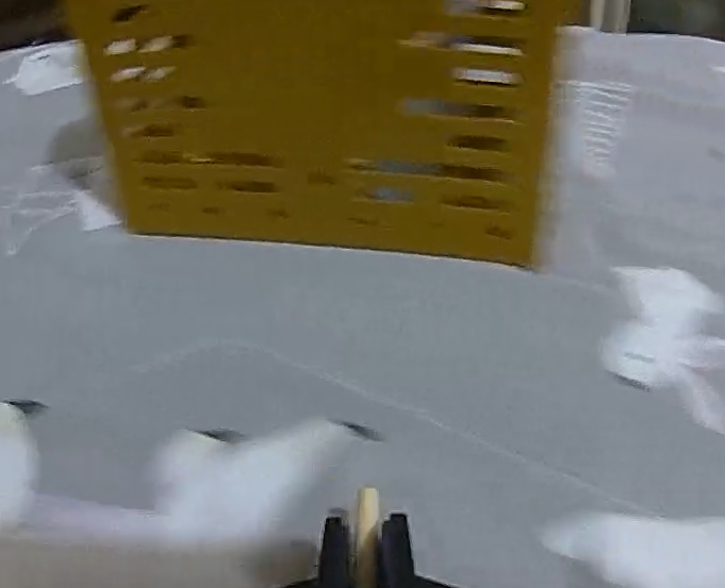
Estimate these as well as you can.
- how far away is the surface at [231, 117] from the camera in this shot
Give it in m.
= 0.198
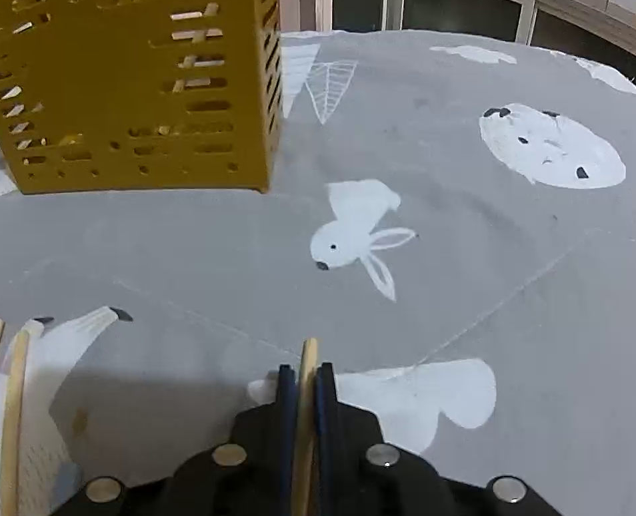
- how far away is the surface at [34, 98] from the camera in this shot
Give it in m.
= 0.150
